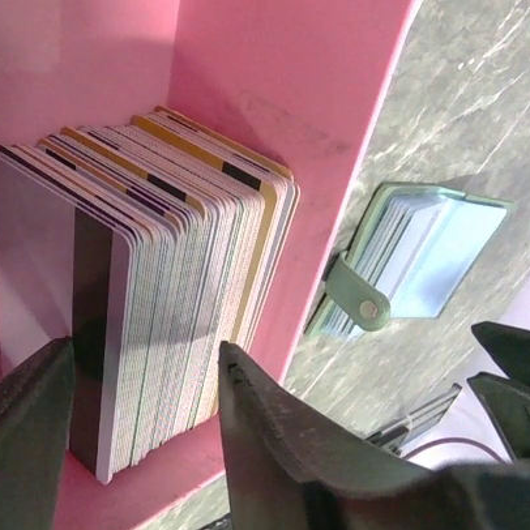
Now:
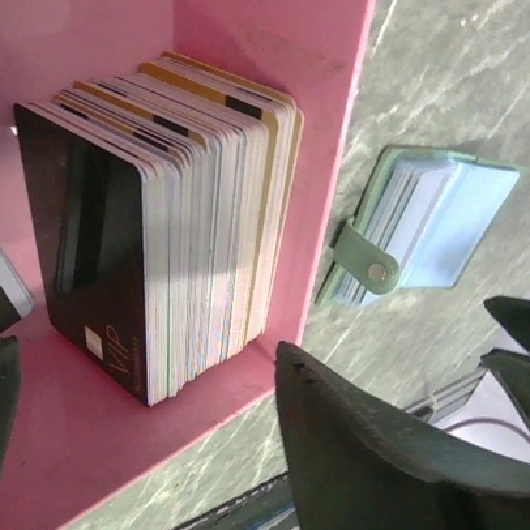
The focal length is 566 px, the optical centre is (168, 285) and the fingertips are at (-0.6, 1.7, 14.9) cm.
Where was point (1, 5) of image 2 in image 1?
out of view
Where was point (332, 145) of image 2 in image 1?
[327, 224]
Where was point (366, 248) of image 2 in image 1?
[357, 284]
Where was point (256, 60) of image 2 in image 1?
[256, 128]
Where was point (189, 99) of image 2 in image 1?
[185, 161]
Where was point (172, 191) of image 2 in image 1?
[164, 256]
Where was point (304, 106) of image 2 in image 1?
[302, 181]
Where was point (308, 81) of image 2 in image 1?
[308, 157]
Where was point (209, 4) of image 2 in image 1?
[211, 65]
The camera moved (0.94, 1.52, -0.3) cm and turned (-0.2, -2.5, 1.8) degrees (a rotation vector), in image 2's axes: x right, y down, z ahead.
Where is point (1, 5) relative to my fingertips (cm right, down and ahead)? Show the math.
Match in image 1: out of view, so can't triangulate
Depth by eye ≈ 14.0 cm
Right of the camera = (x − centre x) × depth / focal length = (1 − 168) × 14.0 / 566 = -4.1 cm
Down from the camera = (y − centre y) × depth / focal length = (5 − 285) × 14.0 / 566 = -6.9 cm
Offset = (right, down, depth) − fingertips = (-4.1, -6.9, 14.0) − (-0.6, 1.7, 14.9) = (-3.5, -8.6, -0.9) cm
Between the fingers? no
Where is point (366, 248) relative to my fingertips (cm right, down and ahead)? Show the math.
Match in image 1: (357, 284)
Lens distortion: small
Corrected for the turn = (357, 284) rotated by (0.2, 2.5, -1.8) degrees = (385, 276)
Shift in y = 276 − 248 = 28 px
Pixels from centre = 276 − 285 = -9 px
Depth = (focal length × move down − pixels from centre × move ahead) / shift = (566 × 1.52 − (-9) × (-0.3)) / 28 = (860.32 − 2.7) / 28 = 857.62 / 28 = 30.6 cm
Right of the camera = (x − centre x) × depth / focal length = (366 − 168) × 30.6 / 566 = 10.7 cm
Down from the camera = (y − centre y) × depth / focal length = (248 − 285) × 30.6 / 566 = -2.0 cm
Offset = (right, down, depth) − fingertips = (10.7, -2.0, 30.6) − (-0.6, 1.7, 14.9) = (11.3, -3.7, 15.7) cm
Between the fingers? no
